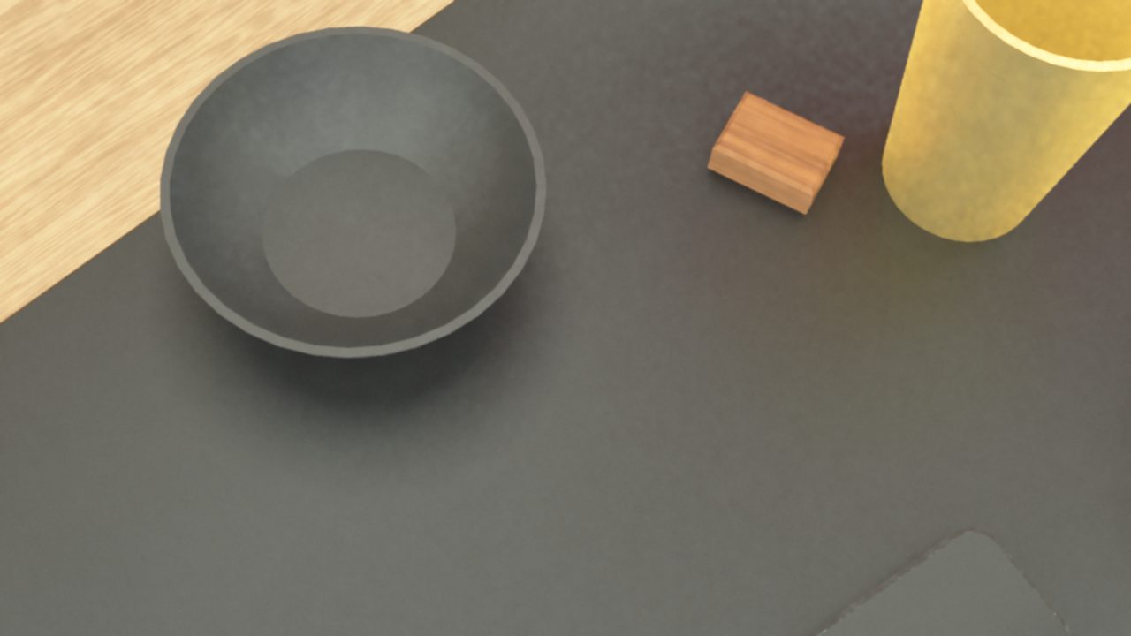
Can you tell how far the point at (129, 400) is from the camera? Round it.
19 inches.
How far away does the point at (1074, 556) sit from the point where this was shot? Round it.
19 inches.
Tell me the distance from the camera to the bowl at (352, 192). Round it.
20 inches.
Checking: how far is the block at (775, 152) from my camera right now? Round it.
21 inches.
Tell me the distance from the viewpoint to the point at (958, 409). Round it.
20 inches.
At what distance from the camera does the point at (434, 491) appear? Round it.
19 inches.
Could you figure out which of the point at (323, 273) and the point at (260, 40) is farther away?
The point at (260, 40).
